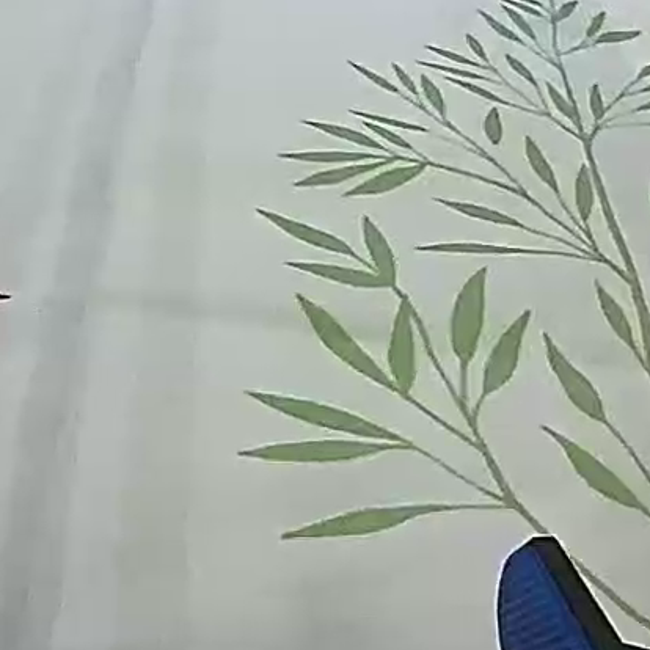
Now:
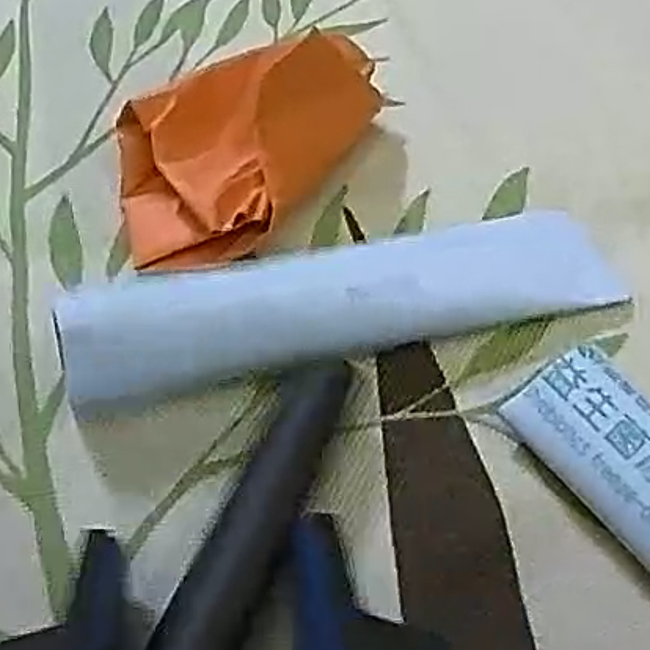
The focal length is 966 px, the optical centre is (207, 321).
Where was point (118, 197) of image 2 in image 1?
out of view
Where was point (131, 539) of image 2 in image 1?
out of view
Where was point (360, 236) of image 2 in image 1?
out of view
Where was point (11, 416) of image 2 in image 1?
out of view
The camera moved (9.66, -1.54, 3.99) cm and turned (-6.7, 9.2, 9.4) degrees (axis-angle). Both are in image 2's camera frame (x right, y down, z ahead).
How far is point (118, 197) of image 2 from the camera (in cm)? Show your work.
Same point in image 1: out of view, so can't triangulate
Depth by eye: about 17.2 cm
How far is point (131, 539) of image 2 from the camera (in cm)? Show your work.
Same point in image 1: out of view, so can't triangulate
Depth by eye: about 13.2 cm
